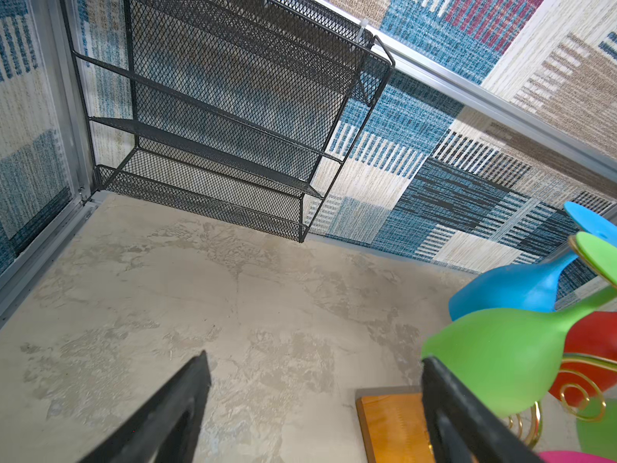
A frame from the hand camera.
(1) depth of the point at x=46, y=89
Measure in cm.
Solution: 38.5
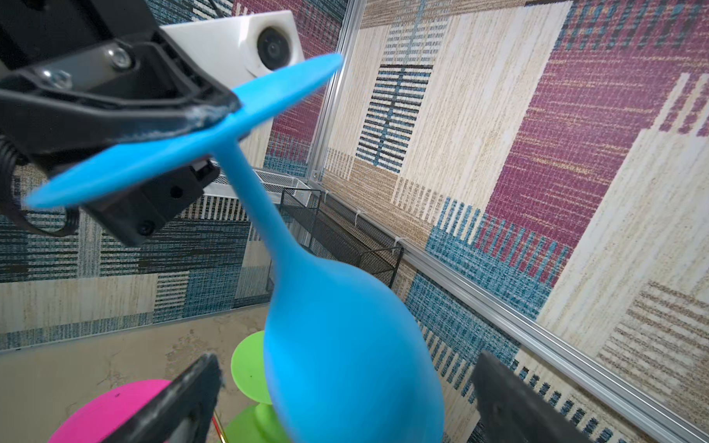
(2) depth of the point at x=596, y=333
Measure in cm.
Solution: 36.7
